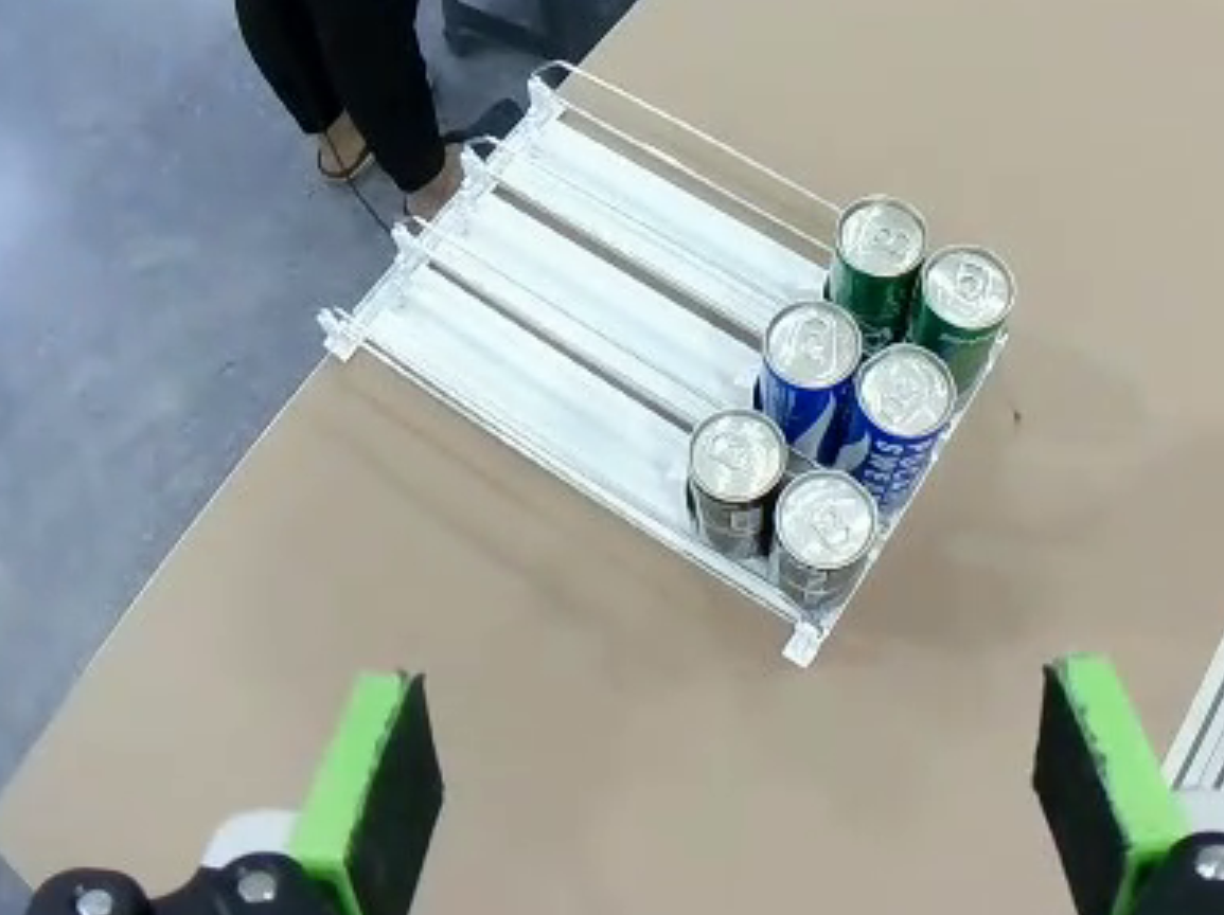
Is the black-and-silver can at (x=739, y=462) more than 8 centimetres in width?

No

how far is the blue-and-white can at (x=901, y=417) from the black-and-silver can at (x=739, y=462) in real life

8.6 centimetres

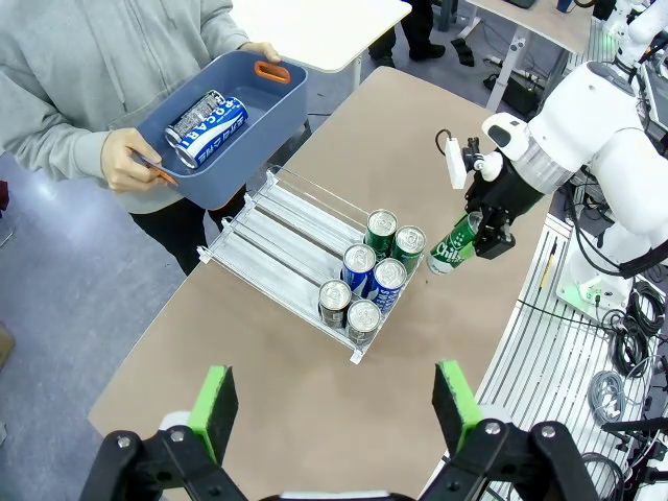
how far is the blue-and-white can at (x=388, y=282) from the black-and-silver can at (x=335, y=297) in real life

8.6 centimetres

